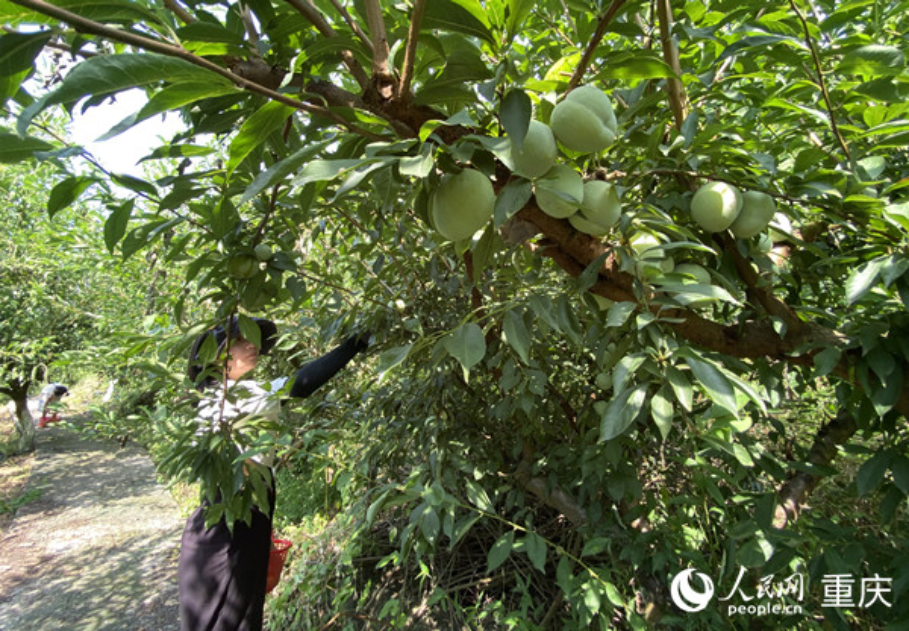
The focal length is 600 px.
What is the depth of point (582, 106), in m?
0.445
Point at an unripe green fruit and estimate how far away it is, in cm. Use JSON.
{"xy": [462, 204], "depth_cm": 42.0}
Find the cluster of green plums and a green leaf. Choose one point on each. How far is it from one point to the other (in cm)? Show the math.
Cluster of green plums: pixel (543, 170), depth ≈ 43.8 cm
Green leaf: pixel (117, 79), depth ≈ 36.1 cm
Difference across the image ≈ 26.9 cm
Depth difference = 43.8 − 36.1 = 7.7 cm
Distance = √(difference across the image² + depth difference²) = √(26.9² + 7.7²) = 28.0 cm
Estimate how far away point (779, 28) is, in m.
0.549
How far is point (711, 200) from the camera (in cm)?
52.0
